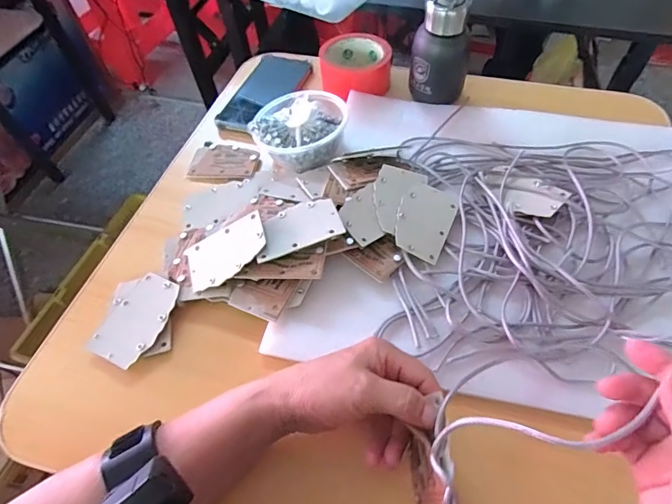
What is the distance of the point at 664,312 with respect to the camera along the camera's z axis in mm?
365

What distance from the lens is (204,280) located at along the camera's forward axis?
413 millimetres

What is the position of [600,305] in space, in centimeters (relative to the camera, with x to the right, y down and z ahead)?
(23.5, 4.7, 36.5)

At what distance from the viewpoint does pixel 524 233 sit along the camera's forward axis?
418 millimetres

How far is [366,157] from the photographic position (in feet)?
1.61

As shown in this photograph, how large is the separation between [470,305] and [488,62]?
105.5 cm

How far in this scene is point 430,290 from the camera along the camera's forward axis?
39.2 cm

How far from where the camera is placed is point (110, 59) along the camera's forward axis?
167.4cm

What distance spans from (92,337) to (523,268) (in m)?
0.40

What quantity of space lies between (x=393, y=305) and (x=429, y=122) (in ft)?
0.88

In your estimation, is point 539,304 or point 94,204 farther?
point 94,204

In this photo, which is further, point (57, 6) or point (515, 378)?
point (57, 6)

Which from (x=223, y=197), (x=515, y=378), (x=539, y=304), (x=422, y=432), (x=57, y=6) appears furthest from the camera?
(x=57, y=6)

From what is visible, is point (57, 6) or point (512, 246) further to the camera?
point (57, 6)

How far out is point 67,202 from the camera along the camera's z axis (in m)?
1.50

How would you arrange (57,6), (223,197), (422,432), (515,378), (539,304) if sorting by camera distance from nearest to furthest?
1. (422,432)
2. (515,378)
3. (539,304)
4. (223,197)
5. (57,6)

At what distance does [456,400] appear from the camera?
0.32 meters

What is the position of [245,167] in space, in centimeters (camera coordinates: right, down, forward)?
(-10.8, -10.1, 51.5)

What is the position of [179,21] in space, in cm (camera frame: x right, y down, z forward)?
(-32.9, -48.9, 92.1)

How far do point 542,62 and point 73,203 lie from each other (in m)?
1.50

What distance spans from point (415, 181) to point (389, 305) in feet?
0.47

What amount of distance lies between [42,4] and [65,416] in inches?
60.40

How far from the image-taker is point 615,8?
72.4 cm
